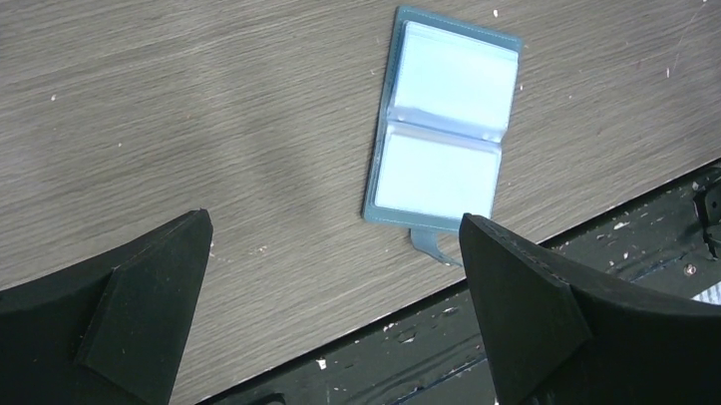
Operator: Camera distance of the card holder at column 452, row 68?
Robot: Around 31.2cm.
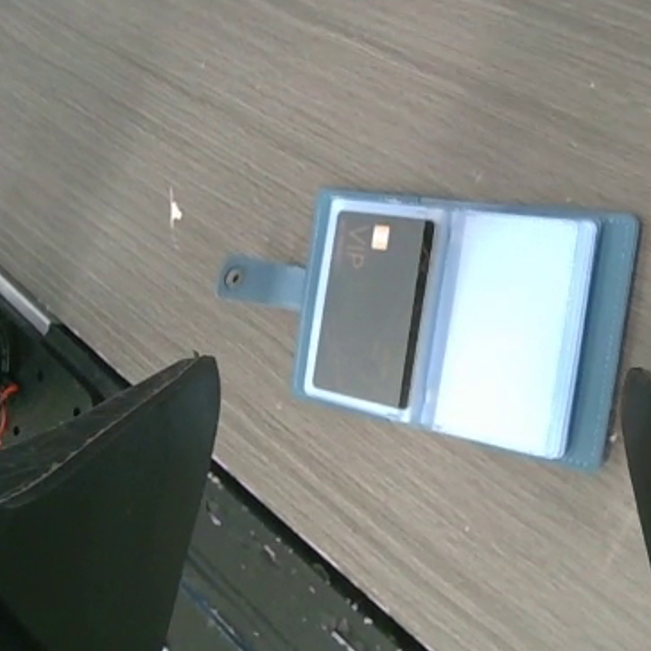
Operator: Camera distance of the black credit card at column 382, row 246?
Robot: Around 35.7cm.
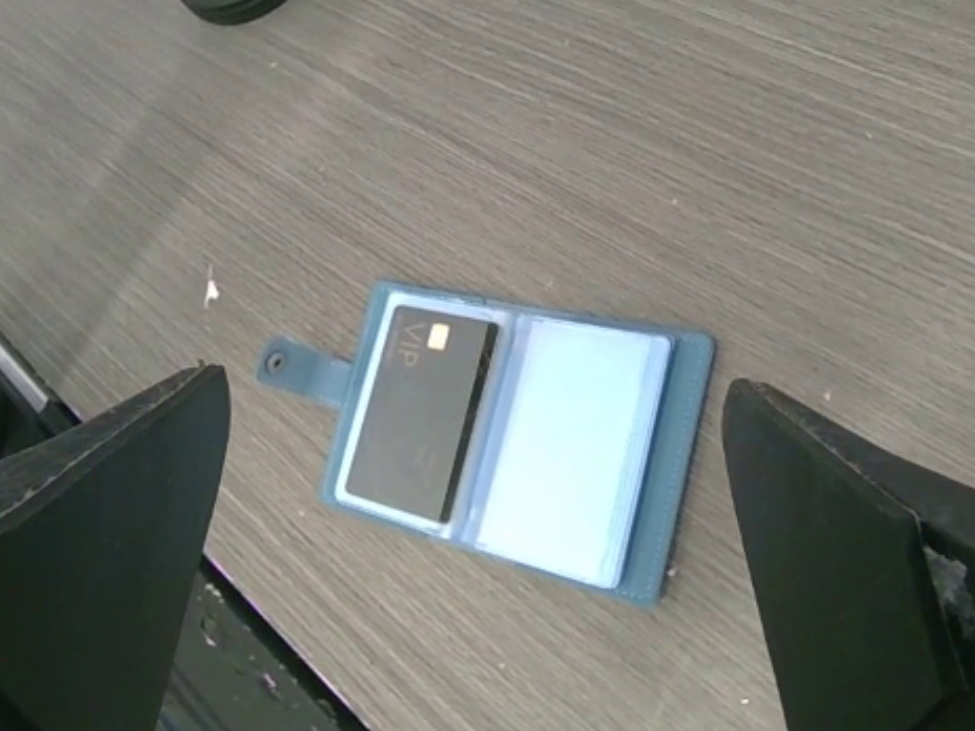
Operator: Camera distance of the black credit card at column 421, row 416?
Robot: Around 38.7cm.
